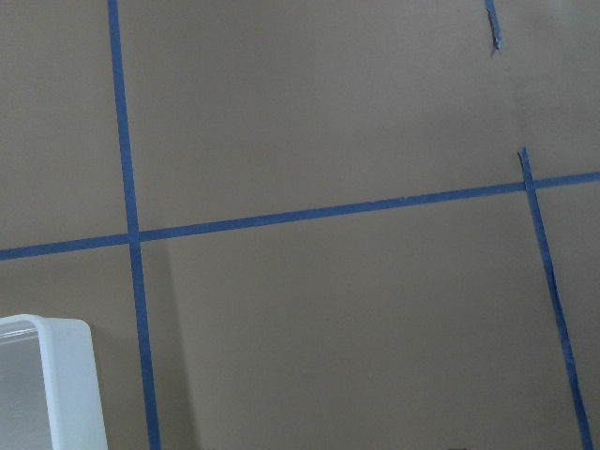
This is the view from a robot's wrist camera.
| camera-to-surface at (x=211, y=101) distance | 43.6 cm |
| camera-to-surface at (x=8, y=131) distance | 41.7 cm |
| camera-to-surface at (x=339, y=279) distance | 41.9 cm |
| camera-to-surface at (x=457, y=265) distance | 42.9 cm |
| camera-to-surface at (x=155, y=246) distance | 41.1 cm |
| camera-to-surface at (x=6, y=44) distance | 42.9 cm |
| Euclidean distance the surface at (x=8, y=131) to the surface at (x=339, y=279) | 34.8 cm |
